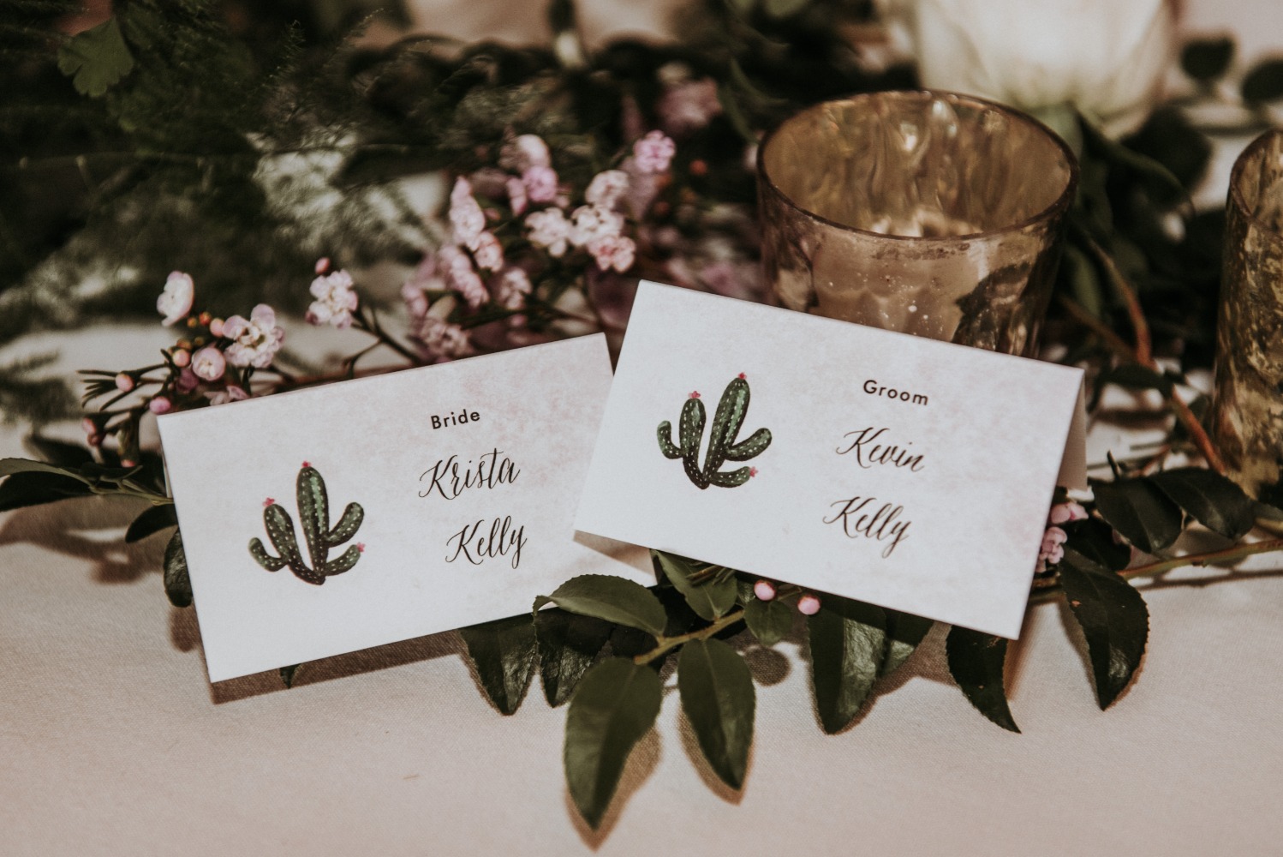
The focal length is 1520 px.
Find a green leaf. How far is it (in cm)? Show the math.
Pixel: (607, 730)
Edge pixels: (580, 813), (629, 661)
Apparent size = sqrt((629 - 580)^2 + (813 - 661)^2) = 160 px
True size ≈ 2.9 cm
Distance from the camera = focal length * true size / apparent size = 1520 * 2.9 / 160 = 27.6 cm
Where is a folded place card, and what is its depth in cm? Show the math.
Pixel: (832, 456)
Edge pixels: (605, 410), (1079, 482)
Apparent size = sqrt((1079 - 605)^2 + (482 - 410)^2) = 479 px
True size ≈ 9.5 cm
Distance from the camera = focal length * true size / apparent size = 1520 * 9.5 / 479 = 30.1 cm
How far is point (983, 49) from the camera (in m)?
0.374
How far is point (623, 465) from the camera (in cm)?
30.9
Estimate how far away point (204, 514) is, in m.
0.309
